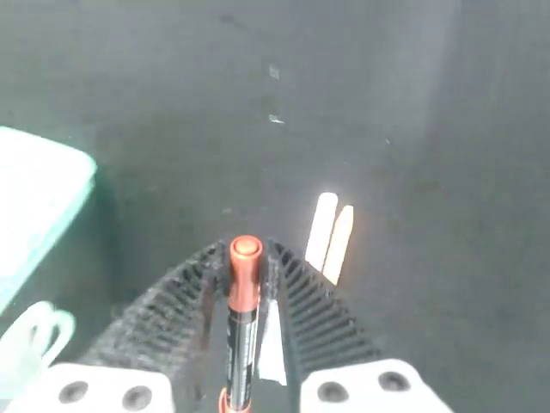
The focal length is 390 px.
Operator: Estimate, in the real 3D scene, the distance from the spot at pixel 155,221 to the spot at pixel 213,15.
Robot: Roughly 5.9 in.
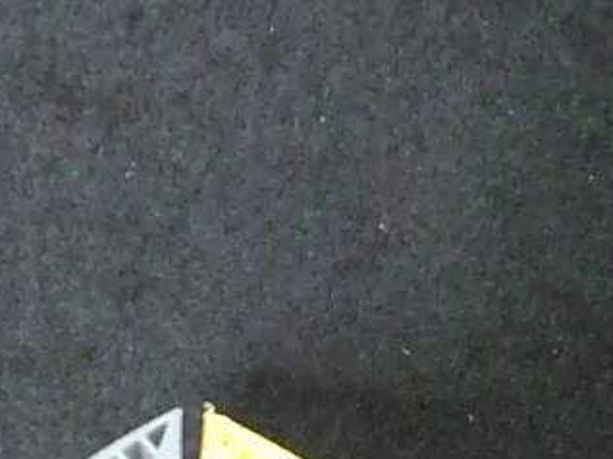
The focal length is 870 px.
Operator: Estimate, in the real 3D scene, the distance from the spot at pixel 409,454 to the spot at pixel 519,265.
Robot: Roughly 1.6 in.
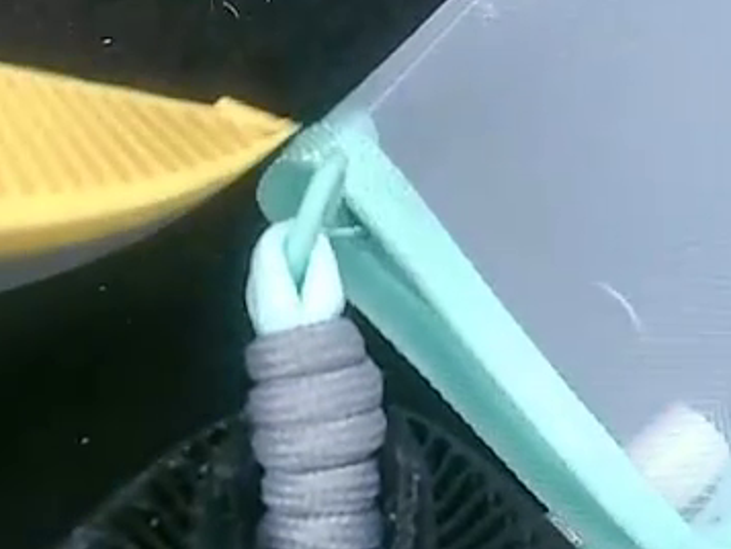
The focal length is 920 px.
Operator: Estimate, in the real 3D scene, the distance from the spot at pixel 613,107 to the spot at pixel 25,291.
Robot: Roughly 5.6 in.
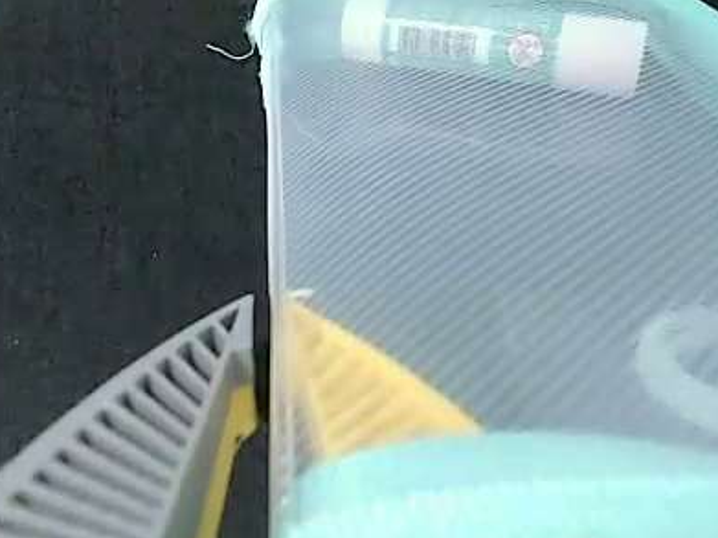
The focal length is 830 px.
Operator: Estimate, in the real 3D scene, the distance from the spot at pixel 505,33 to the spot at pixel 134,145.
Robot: Roughly 4.8 in.
